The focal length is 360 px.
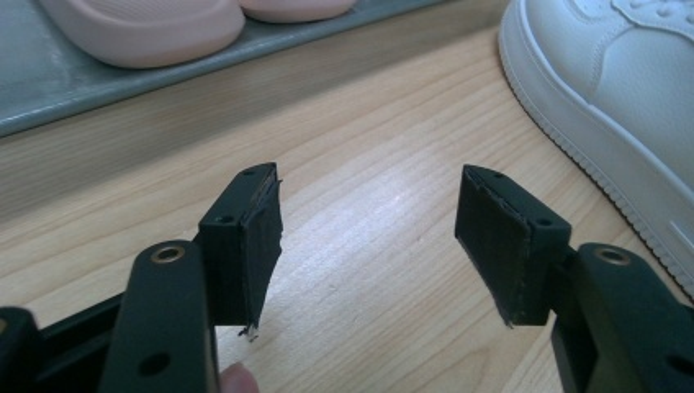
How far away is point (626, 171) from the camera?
196 mm

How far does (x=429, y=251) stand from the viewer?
16.9 centimetres

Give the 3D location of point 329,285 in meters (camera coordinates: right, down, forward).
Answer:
(-0.007, 0.038, 0.151)

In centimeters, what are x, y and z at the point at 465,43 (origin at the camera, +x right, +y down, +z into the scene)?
(9.1, -11.8, 27.2)

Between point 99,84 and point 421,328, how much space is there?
0.19 m

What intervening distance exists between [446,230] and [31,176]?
18.8 centimetres

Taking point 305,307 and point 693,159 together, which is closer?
point 305,307

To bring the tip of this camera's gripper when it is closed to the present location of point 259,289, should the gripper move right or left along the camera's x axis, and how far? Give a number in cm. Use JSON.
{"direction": "left", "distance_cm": 2.6}

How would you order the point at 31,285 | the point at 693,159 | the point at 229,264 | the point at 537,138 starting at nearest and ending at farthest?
1. the point at 229,264
2. the point at 31,285
3. the point at 693,159
4. the point at 537,138

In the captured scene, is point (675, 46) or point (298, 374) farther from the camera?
point (675, 46)

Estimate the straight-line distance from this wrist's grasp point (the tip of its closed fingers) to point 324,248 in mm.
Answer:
61

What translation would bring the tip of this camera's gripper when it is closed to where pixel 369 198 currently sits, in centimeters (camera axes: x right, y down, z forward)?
(0.6, 0.6, 7.1)

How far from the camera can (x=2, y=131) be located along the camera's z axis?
0.16 meters

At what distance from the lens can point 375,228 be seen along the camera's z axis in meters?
0.17

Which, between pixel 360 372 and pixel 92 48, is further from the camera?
pixel 92 48

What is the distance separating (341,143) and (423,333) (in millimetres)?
104

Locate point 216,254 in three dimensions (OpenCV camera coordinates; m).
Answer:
(-0.027, 0.012, 0.075)

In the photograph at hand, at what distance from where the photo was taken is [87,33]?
164 millimetres

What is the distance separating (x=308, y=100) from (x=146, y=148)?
89 millimetres

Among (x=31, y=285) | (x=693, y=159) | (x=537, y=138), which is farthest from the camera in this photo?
(x=537, y=138)

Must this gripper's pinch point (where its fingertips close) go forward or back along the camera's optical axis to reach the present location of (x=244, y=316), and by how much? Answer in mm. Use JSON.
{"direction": "back", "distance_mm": 28}

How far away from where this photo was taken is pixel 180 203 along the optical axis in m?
0.16

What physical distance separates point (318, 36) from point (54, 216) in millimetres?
179

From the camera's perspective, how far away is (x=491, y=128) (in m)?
0.23

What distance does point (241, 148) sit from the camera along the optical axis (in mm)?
180

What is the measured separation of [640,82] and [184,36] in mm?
238

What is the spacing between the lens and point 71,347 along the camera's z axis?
0.205ft
